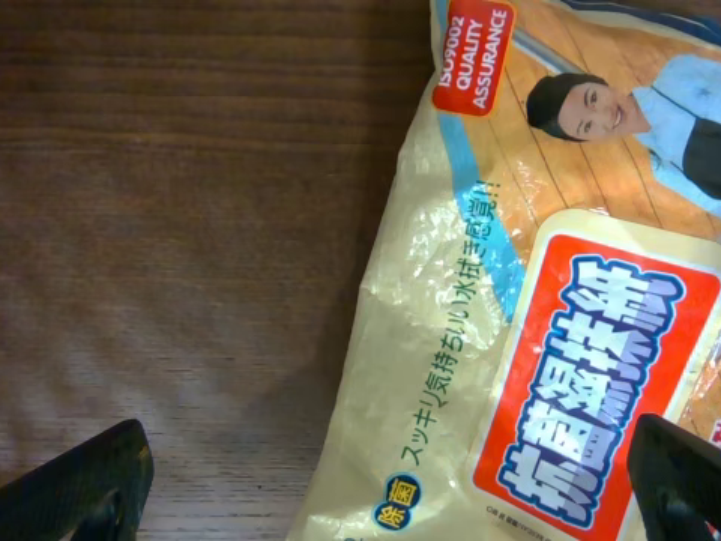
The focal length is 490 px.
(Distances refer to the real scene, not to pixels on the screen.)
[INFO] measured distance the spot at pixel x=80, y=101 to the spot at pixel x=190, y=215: 0.050 metres
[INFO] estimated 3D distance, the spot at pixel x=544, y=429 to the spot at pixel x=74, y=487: 0.117 metres
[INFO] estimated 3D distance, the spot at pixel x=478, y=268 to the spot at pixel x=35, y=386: 0.178 metres
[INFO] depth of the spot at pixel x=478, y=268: 0.135 metres
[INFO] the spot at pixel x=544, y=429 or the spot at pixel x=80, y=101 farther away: the spot at pixel x=80, y=101
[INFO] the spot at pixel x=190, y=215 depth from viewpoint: 0.171 metres
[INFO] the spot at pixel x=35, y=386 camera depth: 0.198 metres
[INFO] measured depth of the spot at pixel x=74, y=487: 0.076 metres
